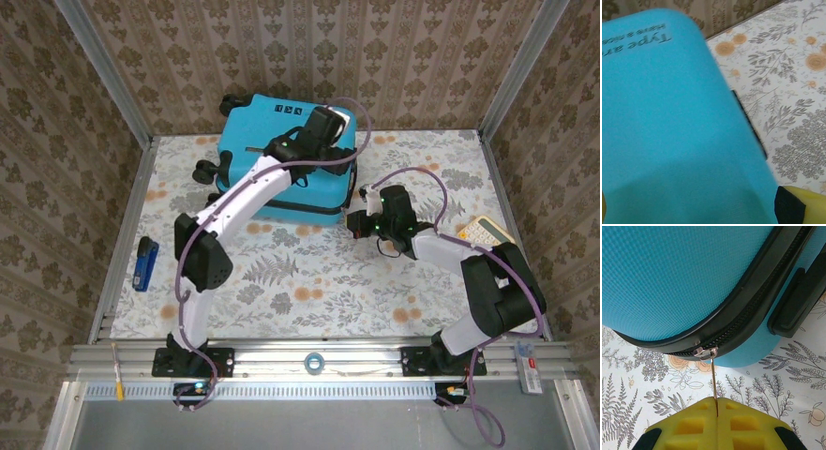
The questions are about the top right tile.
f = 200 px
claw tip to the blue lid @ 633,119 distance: 0.07 m
